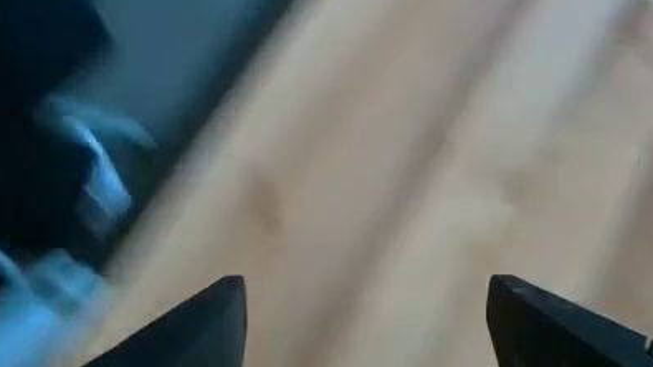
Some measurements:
The distance between the camera and the surface at x=536, y=347 comes out to 8.5 centimeters.
From the lens, the surface at x=405, y=323 is about 23.2 centimeters away.
Along the camera's viewing axis, the surface at x=496, y=38 is 26.8 centimeters out.
The estimated depth of the surface at x=503, y=179 from the camera is 25.2 centimeters.
From the surface at x=172, y=219 to the surface at x=536, y=347 it is 17.9 centimeters.
The surface at x=172, y=219 has a depth from the camera of 23.3 centimeters.
The distance from the camera to the surface at x=118, y=329 is 22.0 centimeters.
